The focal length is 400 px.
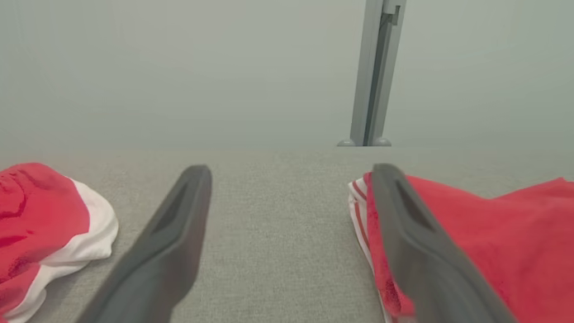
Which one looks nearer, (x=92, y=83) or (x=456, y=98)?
(x=92, y=83)

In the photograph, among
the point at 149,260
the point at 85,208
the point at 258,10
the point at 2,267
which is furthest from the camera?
the point at 258,10

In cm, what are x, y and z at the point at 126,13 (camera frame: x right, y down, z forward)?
(-26.8, -24.7, 67.5)

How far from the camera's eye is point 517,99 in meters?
0.798

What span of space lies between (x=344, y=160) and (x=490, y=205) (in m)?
0.194

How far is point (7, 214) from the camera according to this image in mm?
319

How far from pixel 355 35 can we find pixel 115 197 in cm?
51.9

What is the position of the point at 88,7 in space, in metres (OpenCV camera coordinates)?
(-0.327, -0.255, 0.665)

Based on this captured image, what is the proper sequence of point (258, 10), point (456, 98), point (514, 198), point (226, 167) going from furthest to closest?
point (456, 98), point (258, 10), point (226, 167), point (514, 198)

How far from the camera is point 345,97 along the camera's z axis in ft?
2.538

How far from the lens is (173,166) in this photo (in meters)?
0.425

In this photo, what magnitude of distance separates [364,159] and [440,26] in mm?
414

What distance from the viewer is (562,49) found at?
2.463ft

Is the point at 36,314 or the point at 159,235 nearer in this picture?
the point at 159,235

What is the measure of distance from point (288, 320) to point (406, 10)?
0.628 metres

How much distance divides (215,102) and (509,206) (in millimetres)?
578

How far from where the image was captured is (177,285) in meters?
0.080

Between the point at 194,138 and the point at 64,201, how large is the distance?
0.461 meters

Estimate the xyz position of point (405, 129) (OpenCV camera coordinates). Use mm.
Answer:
(243, -65, 824)

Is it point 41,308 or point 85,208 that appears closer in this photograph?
point 41,308

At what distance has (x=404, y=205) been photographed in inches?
3.49

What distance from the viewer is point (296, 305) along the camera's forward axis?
26.0 centimetres

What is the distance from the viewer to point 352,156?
46.5cm
